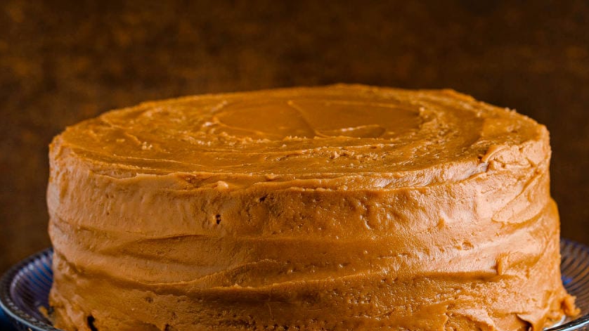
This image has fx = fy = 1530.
range to the cake at pixel (x=305, y=223) ... 66.9 cm.
Euclidean point (x=86, y=320)–the cake at pixel (x=305, y=223) ... 13.0 cm.
point-to-point distance point (x=81, y=323)–point (x=268, y=225) ... 12.0 cm.
